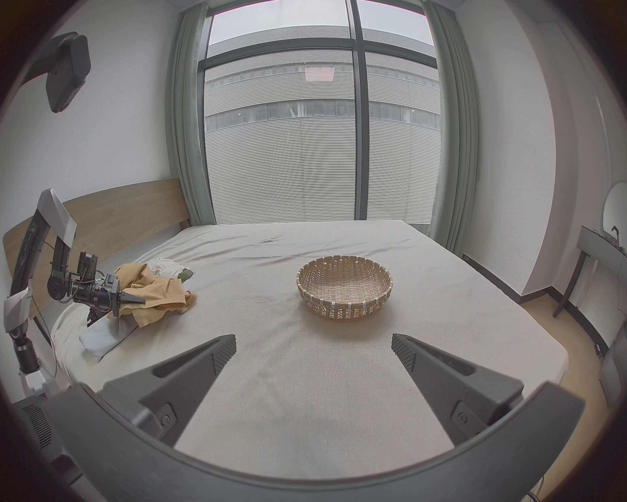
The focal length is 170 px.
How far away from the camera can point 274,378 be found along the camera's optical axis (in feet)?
0.936

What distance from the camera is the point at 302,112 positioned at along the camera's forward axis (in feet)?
3.845

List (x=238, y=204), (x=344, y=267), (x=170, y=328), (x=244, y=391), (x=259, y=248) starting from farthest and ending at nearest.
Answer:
(x=238, y=204) > (x=259, y=248) > (x=344, y=267) > (x=170, y=328) > (x=244, y=391)

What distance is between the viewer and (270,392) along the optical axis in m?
0.258

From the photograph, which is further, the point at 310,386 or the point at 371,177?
the point at 371,177

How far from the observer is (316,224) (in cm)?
127.7

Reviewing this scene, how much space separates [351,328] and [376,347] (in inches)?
3.06

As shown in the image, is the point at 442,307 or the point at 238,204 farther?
the point at 238,204

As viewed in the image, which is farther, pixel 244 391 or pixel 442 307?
pixel 442 307

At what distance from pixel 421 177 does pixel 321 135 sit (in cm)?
93.5

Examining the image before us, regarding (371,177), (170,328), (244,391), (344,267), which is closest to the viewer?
(244,391)

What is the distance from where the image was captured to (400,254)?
2.492ft

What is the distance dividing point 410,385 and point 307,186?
145.0 cm

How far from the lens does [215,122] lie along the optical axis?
117.2 centimetres

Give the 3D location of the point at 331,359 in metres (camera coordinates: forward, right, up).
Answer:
(0.319, 0.040, -0.226)

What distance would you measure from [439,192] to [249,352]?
1676 millimetres

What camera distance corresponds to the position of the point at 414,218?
1.383m

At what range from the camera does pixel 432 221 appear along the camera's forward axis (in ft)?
4.351

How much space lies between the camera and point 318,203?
1469 mm

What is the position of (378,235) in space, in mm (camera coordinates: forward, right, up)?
(1007, 406, 98)

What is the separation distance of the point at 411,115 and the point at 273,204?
1444 millimetres

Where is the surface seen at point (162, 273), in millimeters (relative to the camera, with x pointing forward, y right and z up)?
(569, -641, -93)

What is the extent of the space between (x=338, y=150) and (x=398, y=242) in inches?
36.90
